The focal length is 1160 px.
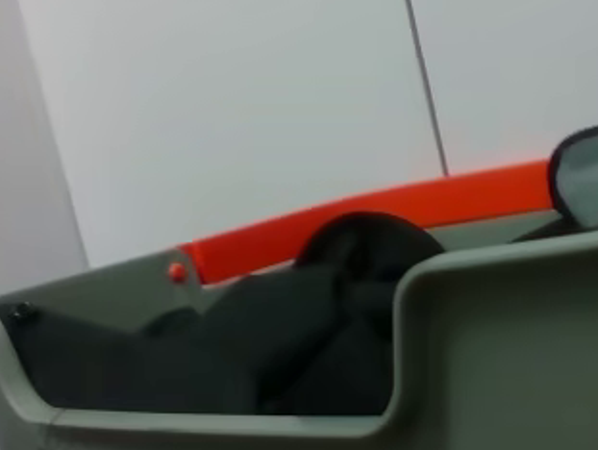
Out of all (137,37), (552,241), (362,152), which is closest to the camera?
(552,241)

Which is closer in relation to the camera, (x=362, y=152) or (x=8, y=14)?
(x=362, y=152)

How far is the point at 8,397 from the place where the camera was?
1.293 feet

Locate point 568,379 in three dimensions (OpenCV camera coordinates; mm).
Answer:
(53, 30, 224)

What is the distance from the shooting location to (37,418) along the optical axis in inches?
15.25

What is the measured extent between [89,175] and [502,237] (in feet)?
1.275

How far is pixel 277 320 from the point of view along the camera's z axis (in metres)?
0.400

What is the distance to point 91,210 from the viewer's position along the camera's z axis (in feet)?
2.783

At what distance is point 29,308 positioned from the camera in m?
0.416

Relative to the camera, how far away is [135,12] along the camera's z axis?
29.67 inches

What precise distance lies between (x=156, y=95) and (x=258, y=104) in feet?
0.336

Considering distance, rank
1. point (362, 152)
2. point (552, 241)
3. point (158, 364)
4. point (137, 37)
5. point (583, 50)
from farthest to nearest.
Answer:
1. point (137, 37)
2. point (362, 152)
3. point (583, 50)
4. point (158, 364)
5. point (552, 241)

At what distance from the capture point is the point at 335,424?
0.271m

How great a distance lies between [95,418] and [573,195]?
22.5 centimetres

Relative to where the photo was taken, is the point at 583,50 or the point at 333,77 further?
the point at 333,77

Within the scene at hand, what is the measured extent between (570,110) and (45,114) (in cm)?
46.5

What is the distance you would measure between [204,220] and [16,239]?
17.4 centimetres

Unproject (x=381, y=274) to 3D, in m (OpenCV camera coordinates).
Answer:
(0.037, 0.022, 0.525)

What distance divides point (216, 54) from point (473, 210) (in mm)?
219

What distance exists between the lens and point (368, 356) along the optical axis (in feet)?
0.951

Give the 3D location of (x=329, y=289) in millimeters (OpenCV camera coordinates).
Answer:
(11, 23, 412)

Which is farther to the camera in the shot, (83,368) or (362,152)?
(362,152)

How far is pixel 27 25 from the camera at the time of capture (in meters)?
0.859
